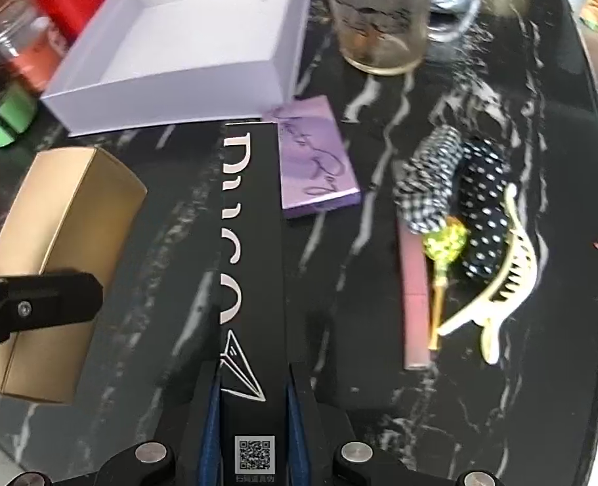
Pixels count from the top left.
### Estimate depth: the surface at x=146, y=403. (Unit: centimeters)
22.7 cm.

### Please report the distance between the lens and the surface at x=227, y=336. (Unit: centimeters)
10.8 cm.

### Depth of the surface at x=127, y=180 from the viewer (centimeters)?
15.4 cm.

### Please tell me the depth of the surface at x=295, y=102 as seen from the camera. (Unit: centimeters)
31.5 cm.

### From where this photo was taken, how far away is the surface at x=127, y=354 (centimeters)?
24.3 cm.

